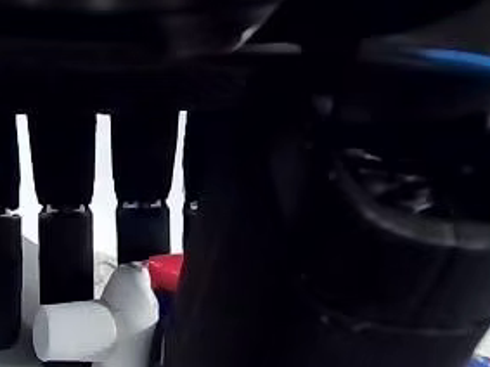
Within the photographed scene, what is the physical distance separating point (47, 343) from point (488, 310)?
3.42 inches

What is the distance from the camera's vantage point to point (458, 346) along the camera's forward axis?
5.3 cm

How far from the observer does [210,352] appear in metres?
0.059

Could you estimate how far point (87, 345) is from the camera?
108mm

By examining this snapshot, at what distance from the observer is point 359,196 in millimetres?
47

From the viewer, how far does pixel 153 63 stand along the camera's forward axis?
0.057m

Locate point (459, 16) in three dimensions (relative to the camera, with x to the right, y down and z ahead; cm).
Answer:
(1.8, -1.4, 5.4)

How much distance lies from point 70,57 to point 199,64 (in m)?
0.013

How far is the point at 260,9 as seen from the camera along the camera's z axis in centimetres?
5.2

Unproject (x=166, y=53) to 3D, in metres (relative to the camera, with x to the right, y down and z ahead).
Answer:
(-0.008, -0.012, 0.054)

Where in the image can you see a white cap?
(75, 333)

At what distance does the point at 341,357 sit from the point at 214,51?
1.26 inches

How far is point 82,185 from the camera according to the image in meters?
0.127

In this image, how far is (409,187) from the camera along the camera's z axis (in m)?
0.052
